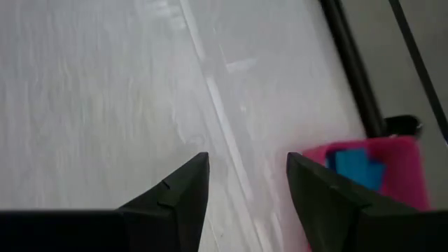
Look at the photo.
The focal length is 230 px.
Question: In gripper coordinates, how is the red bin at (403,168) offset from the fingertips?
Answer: Right by 8.3 in, down by 3.5 in and forward by 5.8 in

